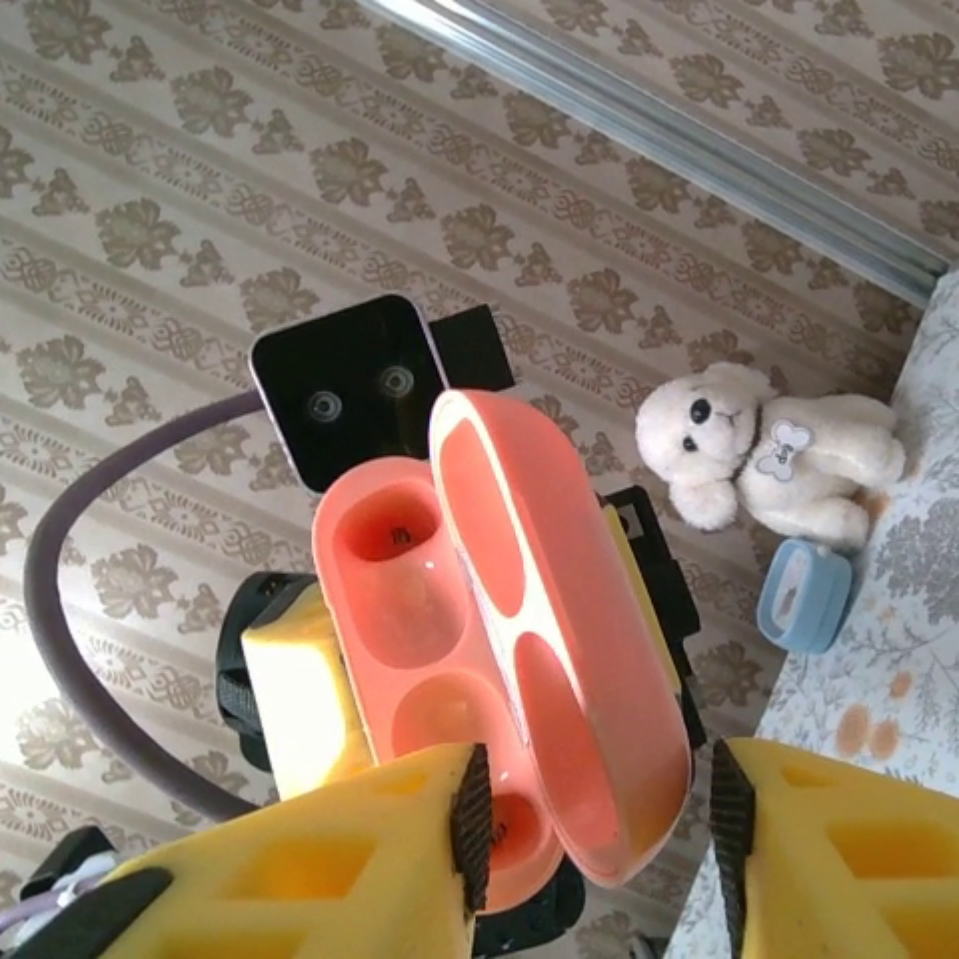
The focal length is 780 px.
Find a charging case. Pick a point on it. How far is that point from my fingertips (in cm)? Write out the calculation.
Where the fingertips would meet: at (603, 776), depth ≈ 9.3 cm
Charging case: at (528, 640), depth ≈ 9.1 cm
Ahead = object depth − fingertip depth = 9.1 − 9.3 = -0.2 cm
Right of the fingertips ≈ -0.9 cm
Down from the fingertips ≈ -1.7 cm
Straight-line distance = √(ahead² + right² + down²) = √((-0.2)² + (-0.9)² + (-1.7)²) = 1.9 cm
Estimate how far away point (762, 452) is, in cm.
68.2
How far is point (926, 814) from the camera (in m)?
0.070
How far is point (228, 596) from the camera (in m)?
0.698
